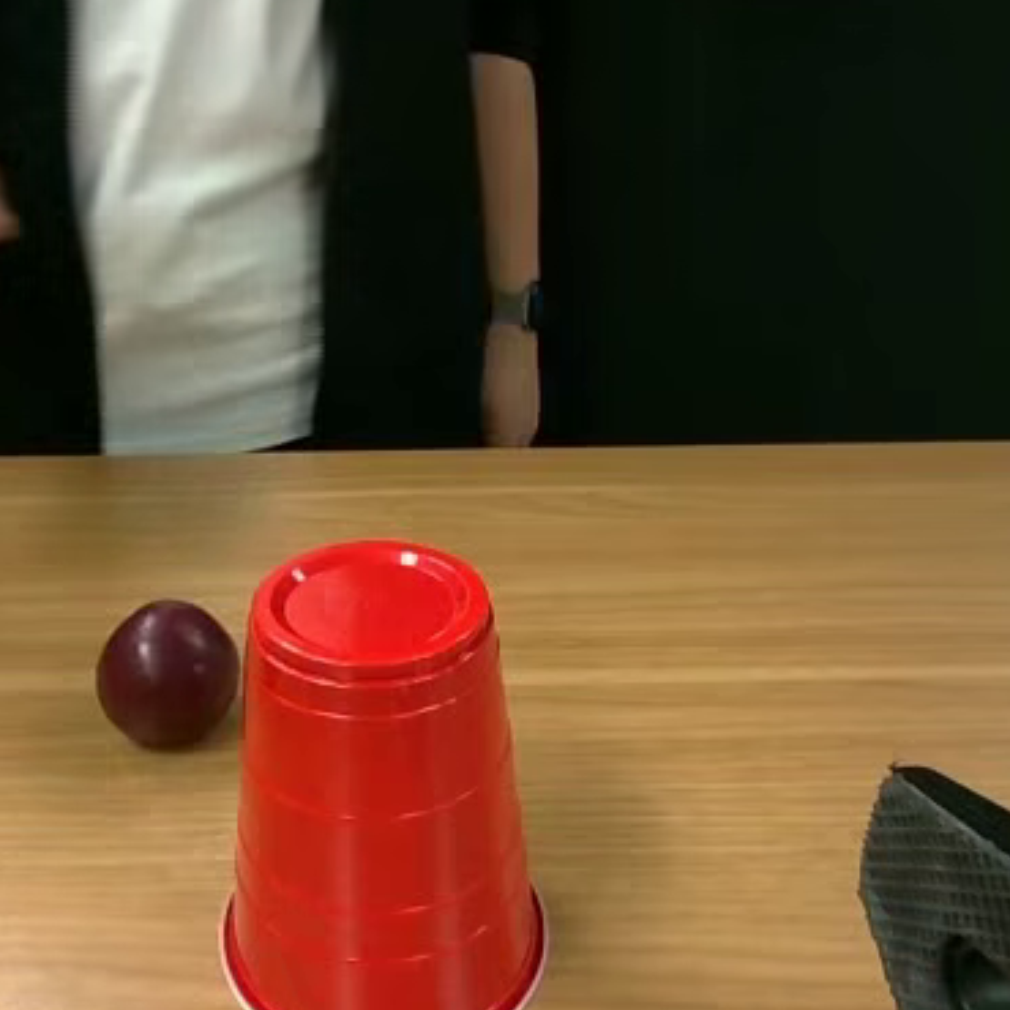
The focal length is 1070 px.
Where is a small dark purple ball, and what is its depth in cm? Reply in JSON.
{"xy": [167, 678], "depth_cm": 37.4}
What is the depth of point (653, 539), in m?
0.526
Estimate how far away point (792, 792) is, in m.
0.356
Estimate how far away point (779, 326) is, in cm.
75.5
